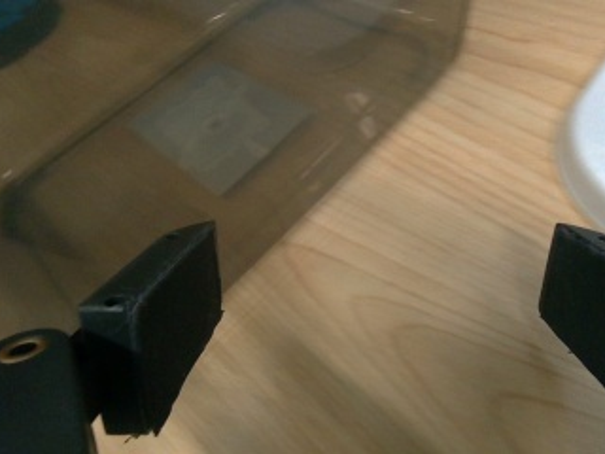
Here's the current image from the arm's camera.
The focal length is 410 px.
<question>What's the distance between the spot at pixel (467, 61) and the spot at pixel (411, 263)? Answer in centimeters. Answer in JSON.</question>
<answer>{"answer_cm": 9.5}</answer>
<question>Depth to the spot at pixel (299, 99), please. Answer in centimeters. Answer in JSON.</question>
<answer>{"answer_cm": 17.4}</answer>
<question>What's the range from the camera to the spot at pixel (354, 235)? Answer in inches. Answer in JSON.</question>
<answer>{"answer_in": 5.2}</answer>
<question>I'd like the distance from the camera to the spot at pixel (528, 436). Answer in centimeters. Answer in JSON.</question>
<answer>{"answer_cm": 9.1}</answer>
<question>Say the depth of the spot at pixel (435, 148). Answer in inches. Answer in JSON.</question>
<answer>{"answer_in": 5.6}</answer>
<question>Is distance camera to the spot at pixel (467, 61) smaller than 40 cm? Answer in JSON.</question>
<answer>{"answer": true}</answer>
